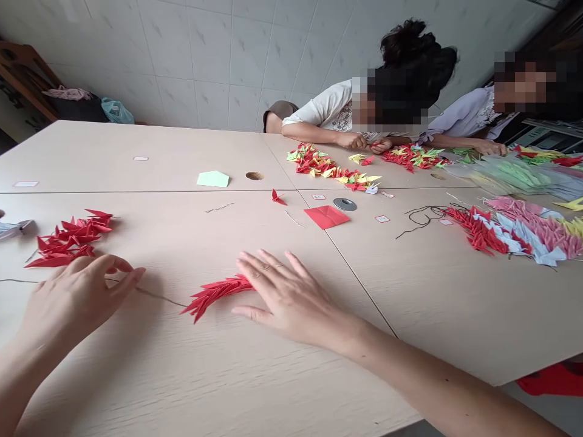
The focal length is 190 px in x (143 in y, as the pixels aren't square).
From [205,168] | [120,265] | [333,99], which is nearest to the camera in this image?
[120,265]

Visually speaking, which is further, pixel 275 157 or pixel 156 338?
pixel 275 157

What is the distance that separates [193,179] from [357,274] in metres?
0.465

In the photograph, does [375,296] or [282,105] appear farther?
[282,105]

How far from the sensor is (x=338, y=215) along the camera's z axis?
48.5 centimetres

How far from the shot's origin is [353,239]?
44.1 cm

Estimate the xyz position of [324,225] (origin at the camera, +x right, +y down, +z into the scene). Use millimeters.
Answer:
(69, 21, 448)

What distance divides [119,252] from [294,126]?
0.864m

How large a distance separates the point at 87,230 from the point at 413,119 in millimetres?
882

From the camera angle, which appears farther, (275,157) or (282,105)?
(282,105)

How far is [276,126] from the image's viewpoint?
0.904 m

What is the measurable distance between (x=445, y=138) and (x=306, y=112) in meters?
0.845

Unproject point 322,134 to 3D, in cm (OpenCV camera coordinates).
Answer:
(12.3, -46.2, 82.6)

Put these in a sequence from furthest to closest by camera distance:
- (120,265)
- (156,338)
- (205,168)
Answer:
(205,168), (120,265), (156,338)

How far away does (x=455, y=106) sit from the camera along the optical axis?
1.093 metres

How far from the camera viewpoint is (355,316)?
0.745 ft

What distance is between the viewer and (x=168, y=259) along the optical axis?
0.288 metres

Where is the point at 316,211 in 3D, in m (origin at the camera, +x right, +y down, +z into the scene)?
(0.057, -0.021, 0.479)

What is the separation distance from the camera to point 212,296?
0.783ft

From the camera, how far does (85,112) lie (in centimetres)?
100.8

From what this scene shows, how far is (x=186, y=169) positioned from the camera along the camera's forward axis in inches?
18.80

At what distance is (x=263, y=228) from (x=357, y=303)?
0.229 metres

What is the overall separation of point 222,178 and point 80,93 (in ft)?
4.514
